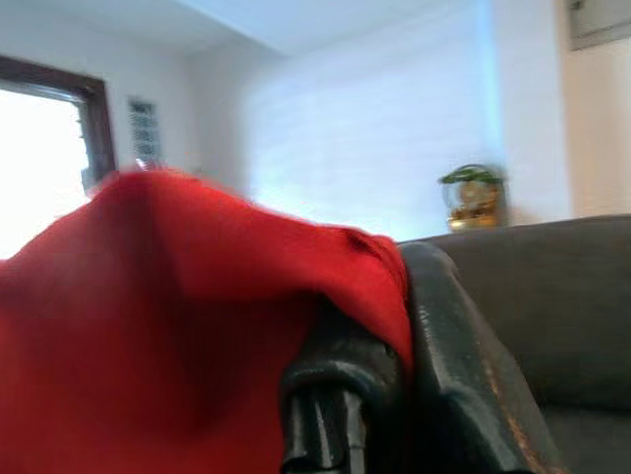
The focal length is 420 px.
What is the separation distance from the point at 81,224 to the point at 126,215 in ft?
0.041

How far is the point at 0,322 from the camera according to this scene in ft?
0.292

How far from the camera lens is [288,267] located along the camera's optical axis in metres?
0.062

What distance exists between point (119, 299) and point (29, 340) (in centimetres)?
2.7

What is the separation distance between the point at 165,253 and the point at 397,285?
4.0 centimetres

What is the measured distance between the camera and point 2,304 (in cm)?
8.9

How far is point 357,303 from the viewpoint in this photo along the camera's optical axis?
5.8cm

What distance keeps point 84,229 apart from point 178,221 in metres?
0.023

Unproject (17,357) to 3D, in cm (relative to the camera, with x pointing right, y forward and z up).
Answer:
(-6.3, 8.8, -2.5)

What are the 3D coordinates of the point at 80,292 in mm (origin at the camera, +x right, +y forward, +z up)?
(-46, 82, -11)

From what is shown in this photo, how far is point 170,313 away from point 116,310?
12mm

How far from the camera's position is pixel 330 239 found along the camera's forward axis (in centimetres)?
6.8

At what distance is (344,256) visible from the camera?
6.5 cm

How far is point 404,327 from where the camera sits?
5.9 centimetres

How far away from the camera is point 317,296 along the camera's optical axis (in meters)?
0.063

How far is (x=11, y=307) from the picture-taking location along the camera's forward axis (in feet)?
0.291

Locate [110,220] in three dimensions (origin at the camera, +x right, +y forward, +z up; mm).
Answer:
(-38, 76, 3)
